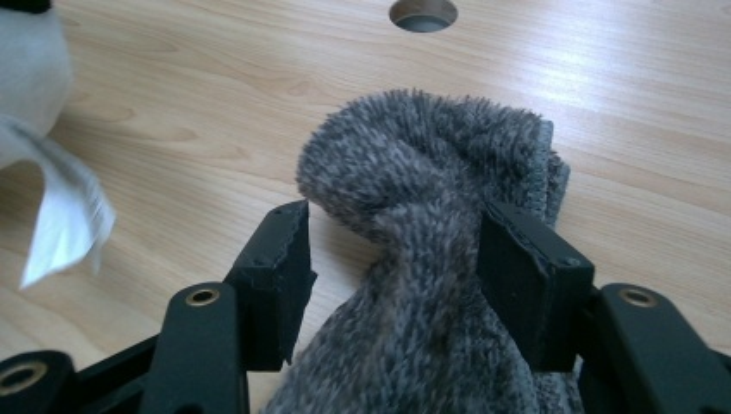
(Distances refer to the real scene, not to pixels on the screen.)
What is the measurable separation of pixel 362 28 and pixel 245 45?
8.4cm

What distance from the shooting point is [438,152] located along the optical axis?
5.37 inches

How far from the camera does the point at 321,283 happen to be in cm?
16.7

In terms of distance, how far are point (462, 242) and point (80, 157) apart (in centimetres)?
22.6

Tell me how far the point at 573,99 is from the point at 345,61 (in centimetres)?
14.2

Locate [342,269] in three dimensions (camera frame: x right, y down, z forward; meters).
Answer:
(-0.010, 0.029, 0.170)

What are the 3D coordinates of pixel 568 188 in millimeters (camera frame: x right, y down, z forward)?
(101, -9, 185)

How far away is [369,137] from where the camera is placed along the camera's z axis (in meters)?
0.13

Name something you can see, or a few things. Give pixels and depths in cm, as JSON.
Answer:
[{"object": "grey fuzzy knitted sock", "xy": [431, 250], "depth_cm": 10.5}]

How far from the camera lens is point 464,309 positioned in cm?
10.5

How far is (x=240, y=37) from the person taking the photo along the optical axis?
270 millimetres

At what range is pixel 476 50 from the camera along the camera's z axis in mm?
246

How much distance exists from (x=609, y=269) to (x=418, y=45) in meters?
0.18

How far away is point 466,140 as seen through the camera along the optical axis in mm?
138

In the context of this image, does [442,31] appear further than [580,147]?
Yes

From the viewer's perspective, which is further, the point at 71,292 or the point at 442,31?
the point at 442,31

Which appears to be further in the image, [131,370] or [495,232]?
[495,232]

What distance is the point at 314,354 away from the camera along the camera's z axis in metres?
0.12
